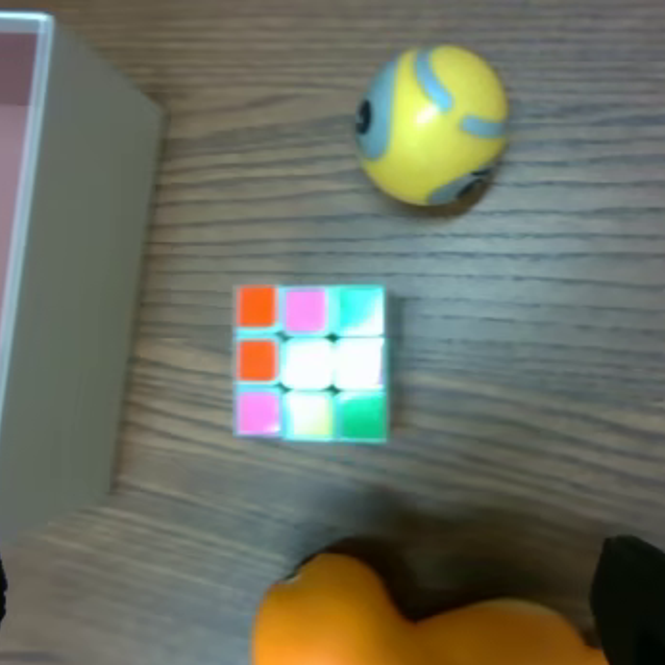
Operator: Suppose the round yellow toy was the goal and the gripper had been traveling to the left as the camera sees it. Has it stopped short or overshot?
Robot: overshot
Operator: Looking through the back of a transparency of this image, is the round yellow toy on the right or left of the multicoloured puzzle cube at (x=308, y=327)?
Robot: left
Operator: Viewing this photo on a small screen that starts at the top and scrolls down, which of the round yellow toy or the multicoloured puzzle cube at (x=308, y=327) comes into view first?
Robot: the round yellow toy
